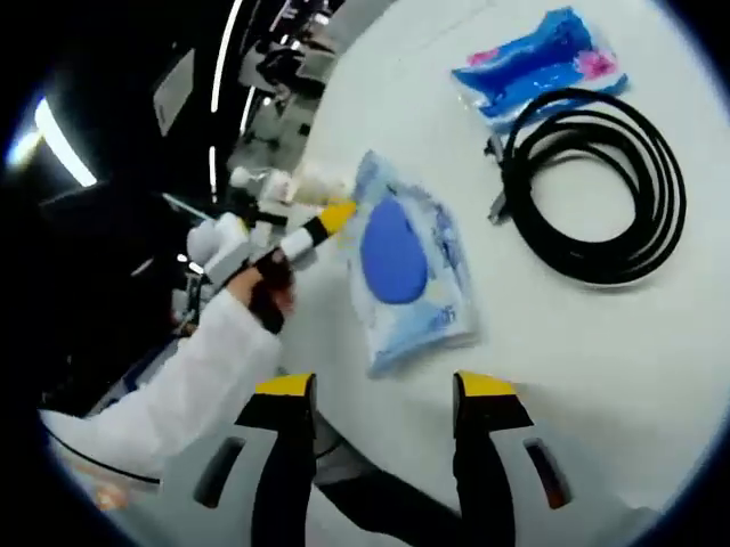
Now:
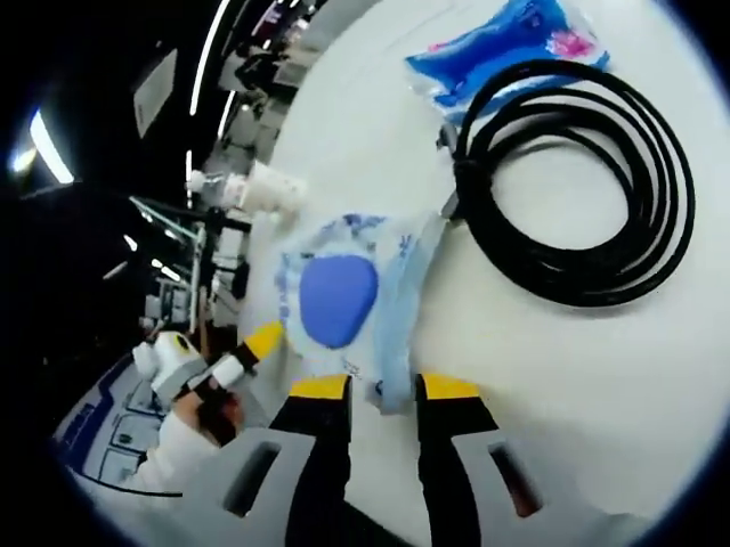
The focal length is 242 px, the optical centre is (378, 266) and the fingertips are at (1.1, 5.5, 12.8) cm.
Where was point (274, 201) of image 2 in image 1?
[323, 196]
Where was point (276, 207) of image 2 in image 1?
[325, 202]
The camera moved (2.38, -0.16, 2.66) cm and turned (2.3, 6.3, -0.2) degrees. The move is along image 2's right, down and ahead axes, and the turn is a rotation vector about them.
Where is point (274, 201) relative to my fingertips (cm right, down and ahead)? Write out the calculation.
Match in image 1: (323, 196)
Lens distortion: too large to triangulate
Depth ≈ 28.5 cm
Right of the camera ≈ -13.5 cm
Down from the camera ≈ -8.4 cm
Offset = (right, down, depth) - fingertips = (-13.5, -8.4, 28.5) - (1.1, 5.5, 12.8) = (-14.6, -13.9, 15.7) cm
Between the fingers? no
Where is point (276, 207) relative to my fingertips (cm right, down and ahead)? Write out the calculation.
Match in image 1: (325, 202)
Lens distortion: too large to triangulate
Depth ≈ 29.2 cm
Right of the camera ≈ -13.4 cm
Down from the camera ≈ -7.7 cm
Offset = (right, down, depth) - fingertips = (-13.4, -7.7, 29.2) - (1.1, 5.5, 12.8) = (-14.5, -13.2, 16.4) cm
Between the fingers? no
